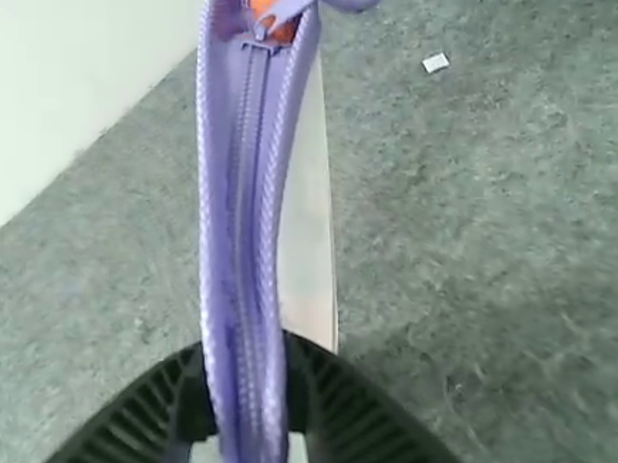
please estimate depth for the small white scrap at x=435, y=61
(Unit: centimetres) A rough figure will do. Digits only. 33
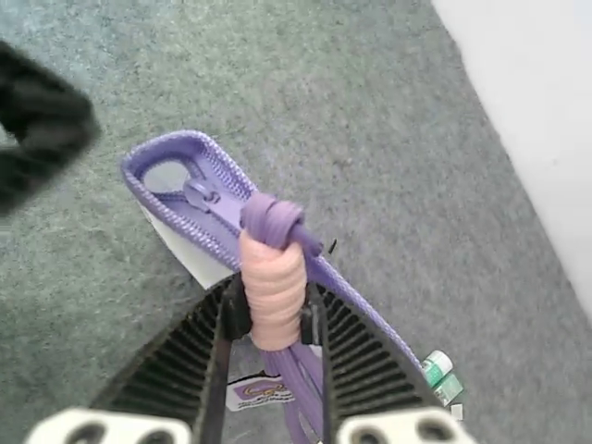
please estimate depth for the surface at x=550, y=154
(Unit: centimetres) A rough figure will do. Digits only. 38
